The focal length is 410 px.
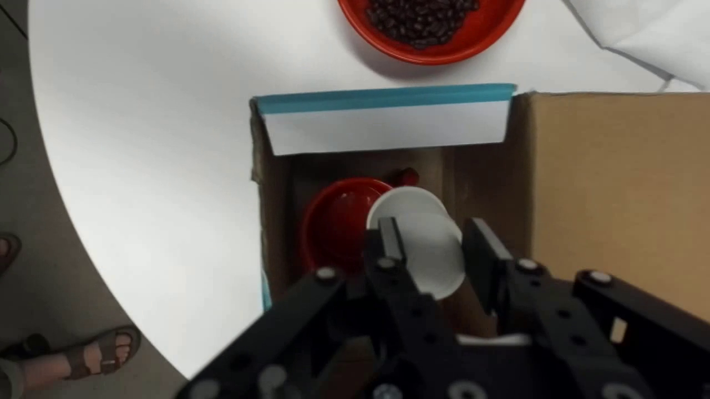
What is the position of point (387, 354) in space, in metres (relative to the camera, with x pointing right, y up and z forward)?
(0.009, -0.041, 0.107)

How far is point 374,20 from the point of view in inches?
13.97

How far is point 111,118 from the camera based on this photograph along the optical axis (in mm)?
370

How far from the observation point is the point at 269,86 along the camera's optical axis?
37.2 centimetres

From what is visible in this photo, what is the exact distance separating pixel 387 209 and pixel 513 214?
0.321 ft

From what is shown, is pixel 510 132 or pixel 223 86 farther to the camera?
pixel 223 86

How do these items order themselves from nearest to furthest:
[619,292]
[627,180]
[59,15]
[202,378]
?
[202,378], [619,292], [627,180], [59,15]

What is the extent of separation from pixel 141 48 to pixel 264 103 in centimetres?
21.6

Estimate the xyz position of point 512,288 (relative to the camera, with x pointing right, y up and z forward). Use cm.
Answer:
(4.7, -2.6, 12.0)

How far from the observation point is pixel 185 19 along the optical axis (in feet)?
1.191

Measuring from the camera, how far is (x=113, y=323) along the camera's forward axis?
108.3cm

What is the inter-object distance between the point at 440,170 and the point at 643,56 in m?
0.213

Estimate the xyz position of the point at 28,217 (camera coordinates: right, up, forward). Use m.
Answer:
(-0.836, -0.044, 1.044)

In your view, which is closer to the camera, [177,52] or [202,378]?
[202,378]

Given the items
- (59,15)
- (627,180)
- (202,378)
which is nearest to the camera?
(202,378)

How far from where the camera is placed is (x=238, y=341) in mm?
93

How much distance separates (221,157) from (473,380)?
0.344 m

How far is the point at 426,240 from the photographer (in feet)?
0.572

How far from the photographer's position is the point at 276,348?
0.090 meters

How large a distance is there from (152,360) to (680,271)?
1.230m

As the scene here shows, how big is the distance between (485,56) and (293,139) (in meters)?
0.234

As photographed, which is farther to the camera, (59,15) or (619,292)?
(59,15)

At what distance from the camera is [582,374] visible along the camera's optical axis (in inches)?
3.02
